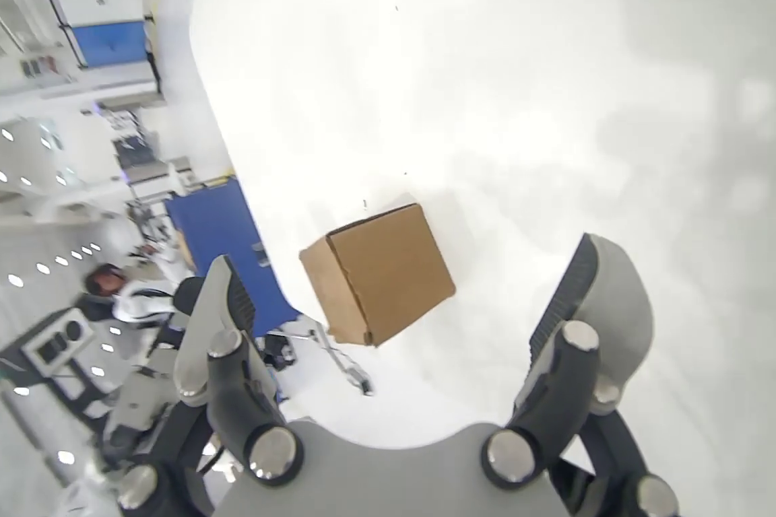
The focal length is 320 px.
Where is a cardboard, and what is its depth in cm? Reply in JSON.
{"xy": [377, 272], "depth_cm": 23.0}
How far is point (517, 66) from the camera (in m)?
0.165
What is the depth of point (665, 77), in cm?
12.2
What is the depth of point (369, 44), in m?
0.240
